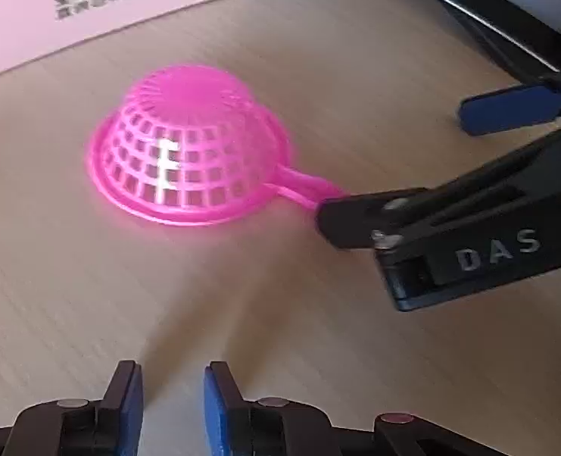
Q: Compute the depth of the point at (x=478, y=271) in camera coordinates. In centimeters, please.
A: 13.5 centimeters
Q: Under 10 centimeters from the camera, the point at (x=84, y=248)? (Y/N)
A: N
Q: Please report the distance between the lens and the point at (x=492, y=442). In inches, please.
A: 6.5 inches
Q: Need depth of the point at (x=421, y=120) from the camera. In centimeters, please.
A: 26.5 centimeters
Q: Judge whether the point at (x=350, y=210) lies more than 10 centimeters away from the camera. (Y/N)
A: Y
